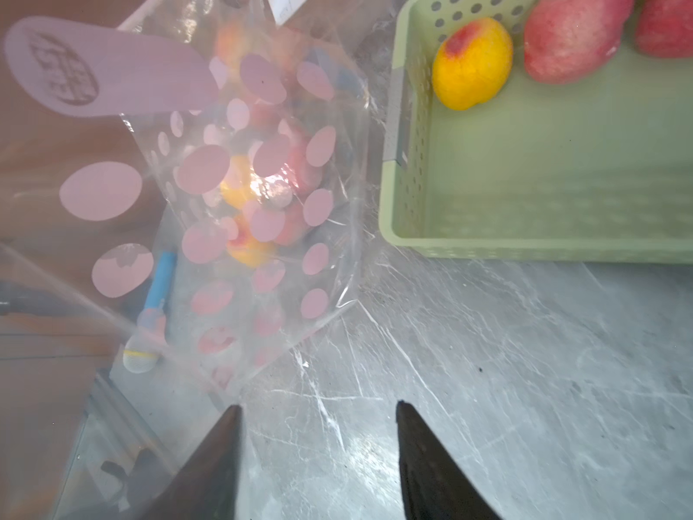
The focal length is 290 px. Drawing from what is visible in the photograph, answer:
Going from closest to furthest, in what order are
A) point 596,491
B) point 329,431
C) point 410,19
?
point 596,491
point 410,19
point 329,431

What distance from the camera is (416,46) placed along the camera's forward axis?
268mm

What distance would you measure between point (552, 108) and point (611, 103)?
0.04 m

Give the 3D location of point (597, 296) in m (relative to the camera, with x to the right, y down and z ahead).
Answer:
(0.181, 0.024, 0.232)

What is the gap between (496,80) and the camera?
256mm

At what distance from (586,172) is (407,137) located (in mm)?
139

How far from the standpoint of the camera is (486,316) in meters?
0.26

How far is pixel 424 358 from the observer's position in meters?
0.28

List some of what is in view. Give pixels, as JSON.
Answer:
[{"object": "green basket", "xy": [498, 242]}]

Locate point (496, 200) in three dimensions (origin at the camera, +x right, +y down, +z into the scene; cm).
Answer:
(13.0, -4.9, 26.9)

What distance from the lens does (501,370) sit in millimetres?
248

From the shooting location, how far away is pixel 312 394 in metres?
0.32

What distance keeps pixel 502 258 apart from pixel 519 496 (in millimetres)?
165

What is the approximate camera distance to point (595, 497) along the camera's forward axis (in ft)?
0.70

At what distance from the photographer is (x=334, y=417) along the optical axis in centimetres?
30.2

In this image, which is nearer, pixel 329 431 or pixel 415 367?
pixel 415 367

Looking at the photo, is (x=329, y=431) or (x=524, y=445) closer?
(x=524, y=445)

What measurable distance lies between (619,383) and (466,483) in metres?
0.22
